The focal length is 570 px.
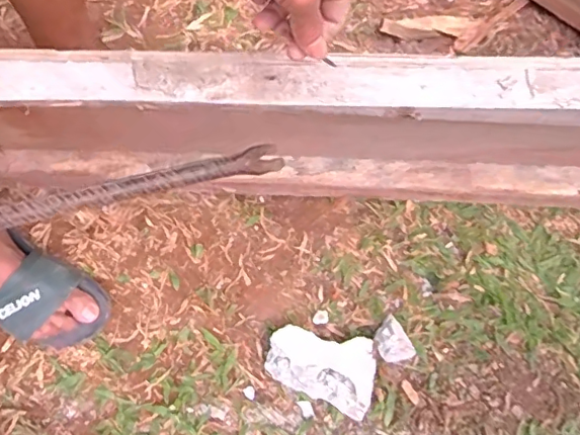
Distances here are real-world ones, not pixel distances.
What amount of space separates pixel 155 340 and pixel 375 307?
1.014ft

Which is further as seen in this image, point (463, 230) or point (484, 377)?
point (463, 230)

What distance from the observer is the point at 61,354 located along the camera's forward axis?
75.8 centimetres

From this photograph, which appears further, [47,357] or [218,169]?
[47,357]

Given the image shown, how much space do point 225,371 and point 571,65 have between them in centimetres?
54.7

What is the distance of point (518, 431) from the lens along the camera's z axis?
0.76 metres

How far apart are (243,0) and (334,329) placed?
559mm

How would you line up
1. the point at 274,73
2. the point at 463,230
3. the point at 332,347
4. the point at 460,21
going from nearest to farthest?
the point at 274,73, the point at 332,347, the point at 463,230, the point at 460,21

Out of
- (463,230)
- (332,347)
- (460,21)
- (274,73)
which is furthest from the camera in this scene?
(460,21)

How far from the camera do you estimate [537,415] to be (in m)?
0.77

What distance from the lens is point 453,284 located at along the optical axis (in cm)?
82.5

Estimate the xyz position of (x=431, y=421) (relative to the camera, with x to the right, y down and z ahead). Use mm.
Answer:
(186, 269, 749)

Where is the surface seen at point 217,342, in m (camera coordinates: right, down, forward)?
(-0.099, 0.170, 0.770)

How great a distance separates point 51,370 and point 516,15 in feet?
3.08

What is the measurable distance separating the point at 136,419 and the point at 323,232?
0.36 m

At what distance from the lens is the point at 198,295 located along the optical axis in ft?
2.56

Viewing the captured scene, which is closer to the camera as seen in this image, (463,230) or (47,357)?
(47,357)

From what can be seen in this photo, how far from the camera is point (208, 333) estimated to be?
77.2cm

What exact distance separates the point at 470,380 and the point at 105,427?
0.49m

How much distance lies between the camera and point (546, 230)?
860 millimetres

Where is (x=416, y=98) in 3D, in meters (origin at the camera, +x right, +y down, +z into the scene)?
(0.112, -0.105, 0.504)

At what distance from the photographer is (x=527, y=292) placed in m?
0.82

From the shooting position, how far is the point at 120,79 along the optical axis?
1.690ft
